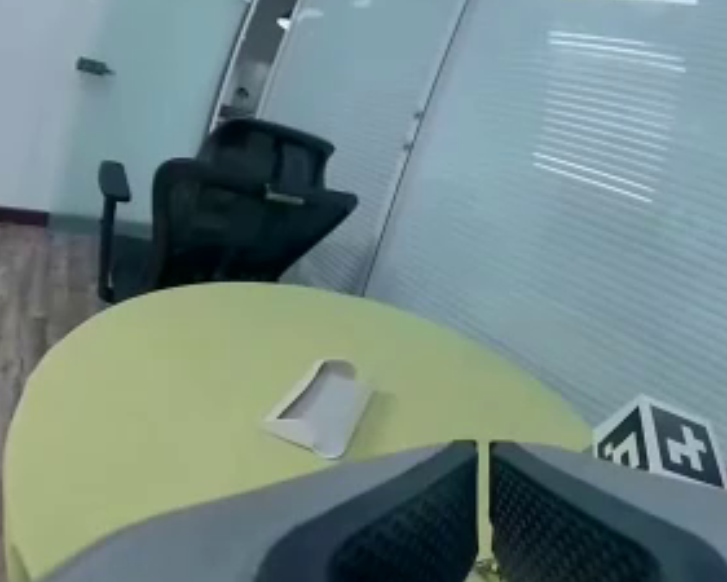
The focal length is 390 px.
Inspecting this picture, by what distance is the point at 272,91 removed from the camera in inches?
70.57

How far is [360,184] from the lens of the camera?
1239 millimetres

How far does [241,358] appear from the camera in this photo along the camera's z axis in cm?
56.3

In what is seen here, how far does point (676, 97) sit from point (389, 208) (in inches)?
31.55

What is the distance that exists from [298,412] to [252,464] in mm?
83

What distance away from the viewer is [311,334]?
26.48 inches

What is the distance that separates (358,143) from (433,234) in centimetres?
46.8

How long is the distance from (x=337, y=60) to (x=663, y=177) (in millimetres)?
1264

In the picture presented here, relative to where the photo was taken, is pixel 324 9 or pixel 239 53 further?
pixel 239 53

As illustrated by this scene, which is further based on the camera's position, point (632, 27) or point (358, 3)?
point (358, 3)

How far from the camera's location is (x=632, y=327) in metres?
0.624

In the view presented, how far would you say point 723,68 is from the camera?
17.95 inches

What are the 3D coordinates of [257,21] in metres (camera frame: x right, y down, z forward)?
(-0.823, -1.805, 2.399)

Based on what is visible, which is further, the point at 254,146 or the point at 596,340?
the point at 254,146

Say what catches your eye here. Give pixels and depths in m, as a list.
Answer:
- black office chair [234,200]: 0.883 m

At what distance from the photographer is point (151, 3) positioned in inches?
78.64

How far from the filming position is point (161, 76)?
2.241 m

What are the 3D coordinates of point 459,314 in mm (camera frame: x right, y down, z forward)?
(232, 60, 945)
